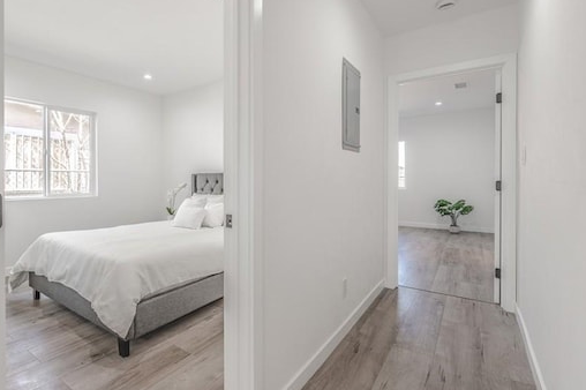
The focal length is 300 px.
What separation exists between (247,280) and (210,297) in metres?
1.51

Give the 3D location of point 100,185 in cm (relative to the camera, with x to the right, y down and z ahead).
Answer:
(-282, -15, 416)

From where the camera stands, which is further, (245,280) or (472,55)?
(472,55)

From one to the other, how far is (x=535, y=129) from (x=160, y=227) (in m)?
3.24

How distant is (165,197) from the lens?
503 cm

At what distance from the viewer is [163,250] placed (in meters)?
2.23

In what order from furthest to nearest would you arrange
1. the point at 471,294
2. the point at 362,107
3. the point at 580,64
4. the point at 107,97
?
the point at 107,97 → the point at 471,294 → the point at 362,107 → the point at 580,64

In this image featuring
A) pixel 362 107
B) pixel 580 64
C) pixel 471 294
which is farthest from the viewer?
pixel 471 294

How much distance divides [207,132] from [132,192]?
154 cm

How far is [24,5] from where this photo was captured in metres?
2.23

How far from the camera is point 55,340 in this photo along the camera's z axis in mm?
2004

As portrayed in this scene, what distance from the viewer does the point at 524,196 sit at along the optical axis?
2.33m

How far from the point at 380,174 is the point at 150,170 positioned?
3.75m

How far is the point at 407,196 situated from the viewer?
7.39m

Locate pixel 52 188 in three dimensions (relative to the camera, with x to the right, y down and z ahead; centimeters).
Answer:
(-324, -9, 376)

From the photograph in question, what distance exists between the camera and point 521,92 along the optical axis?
94.6 inches

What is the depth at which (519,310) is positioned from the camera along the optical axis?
8.09ft

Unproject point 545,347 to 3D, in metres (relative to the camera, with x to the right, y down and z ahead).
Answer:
(1.23, 0.75, 1.62)

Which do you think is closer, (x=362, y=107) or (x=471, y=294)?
(x=362, y=107)

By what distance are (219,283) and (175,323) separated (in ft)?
1.57

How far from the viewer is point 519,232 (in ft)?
8.35

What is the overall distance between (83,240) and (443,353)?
9.21ft

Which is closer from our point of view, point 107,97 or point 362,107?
point 362,107
